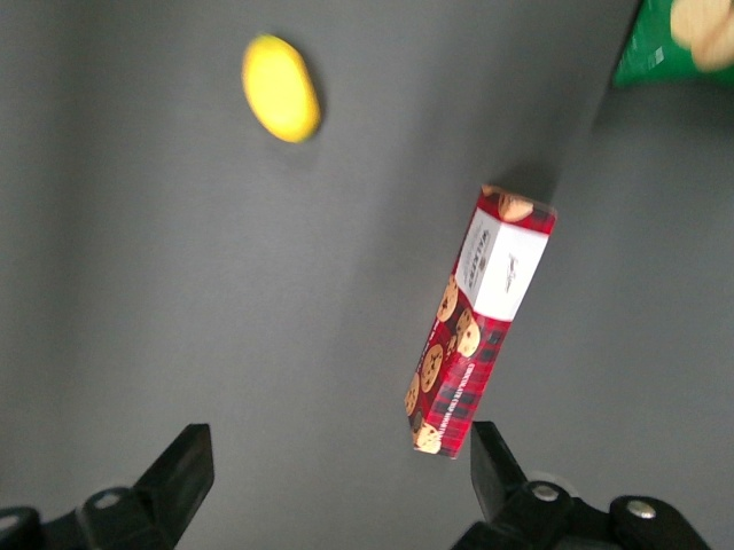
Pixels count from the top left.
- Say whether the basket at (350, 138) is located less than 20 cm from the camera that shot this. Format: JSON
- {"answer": null}
